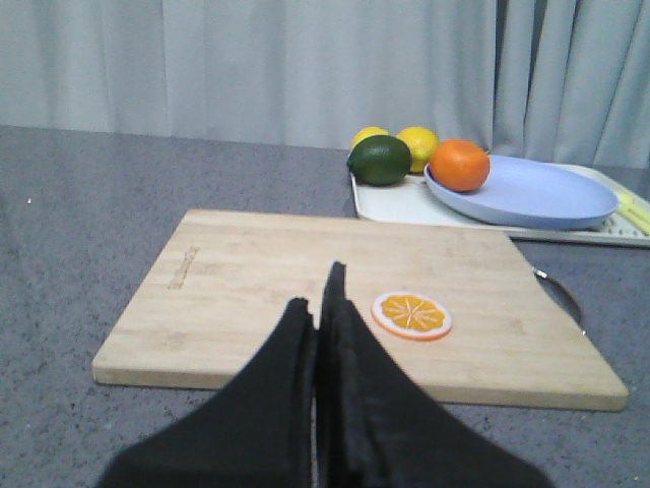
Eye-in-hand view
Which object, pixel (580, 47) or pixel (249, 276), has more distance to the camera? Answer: pixel (580, 47)
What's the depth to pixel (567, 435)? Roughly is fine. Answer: approximately 0.30 m
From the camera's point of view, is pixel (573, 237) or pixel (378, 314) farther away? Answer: pixel (573, 237)
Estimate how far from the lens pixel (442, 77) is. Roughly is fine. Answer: approximately 0.78 m
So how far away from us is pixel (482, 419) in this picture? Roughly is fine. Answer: approximately 0.30 m
